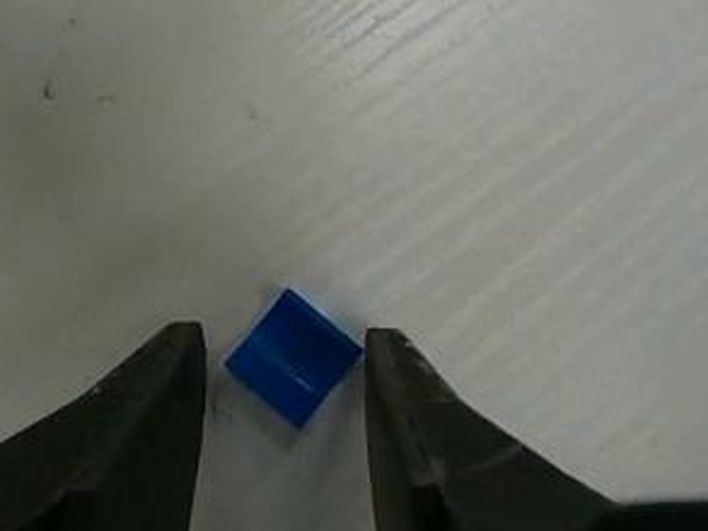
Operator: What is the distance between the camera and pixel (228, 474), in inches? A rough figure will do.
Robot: Around 6 in.
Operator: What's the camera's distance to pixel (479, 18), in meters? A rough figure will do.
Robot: Around 0.16 m.
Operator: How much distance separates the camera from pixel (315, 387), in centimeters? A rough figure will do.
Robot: Around 15 cm.
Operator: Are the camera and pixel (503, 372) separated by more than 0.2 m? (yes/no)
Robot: No.
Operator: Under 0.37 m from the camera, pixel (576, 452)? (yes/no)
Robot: Yes.
